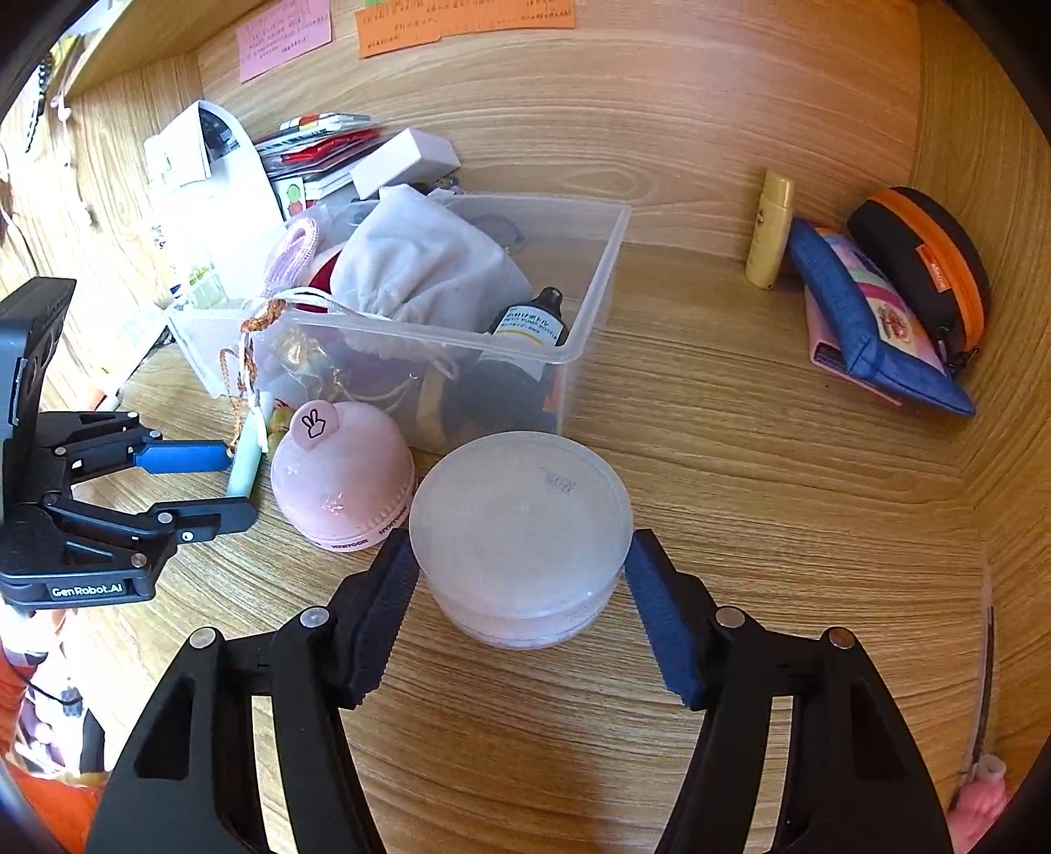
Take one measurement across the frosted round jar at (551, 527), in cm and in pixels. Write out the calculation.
True size ≈ 6.0 cm
Opposite edges: (425, 578), (628, 496)
Size in pixels = √((628 − 425)² + (578 − 496)²) = 219 px
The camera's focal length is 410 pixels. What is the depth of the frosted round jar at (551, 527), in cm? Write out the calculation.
Distance = focal length × true size / size in pixels = 410 × 6.0 / 219 = 11.2 cm
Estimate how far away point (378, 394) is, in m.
0.17
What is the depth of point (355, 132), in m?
0.27
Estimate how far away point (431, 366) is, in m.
0.14
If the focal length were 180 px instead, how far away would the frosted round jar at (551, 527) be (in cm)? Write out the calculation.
Distance = focal length × true size / size in pixels = 180 × 6.0 / 219 = 4.9 cm
